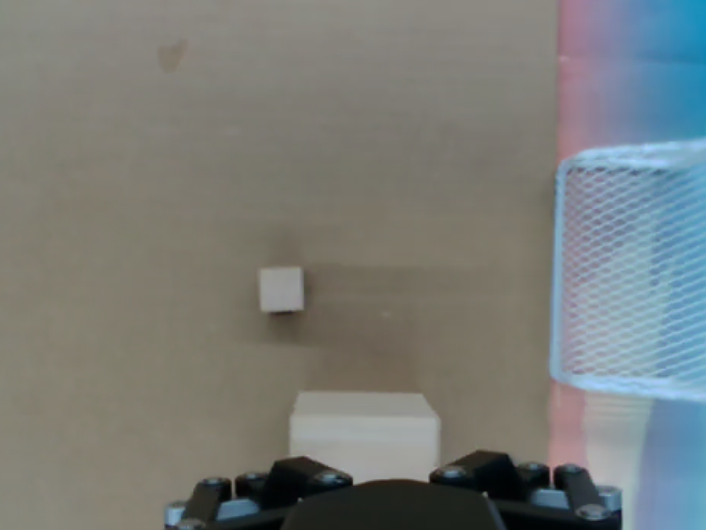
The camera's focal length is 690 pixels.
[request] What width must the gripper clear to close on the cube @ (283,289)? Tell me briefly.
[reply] Somewhere near 2.1 centimetres.
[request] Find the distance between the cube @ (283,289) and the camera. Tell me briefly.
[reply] Roughly 32.0 centimetres.
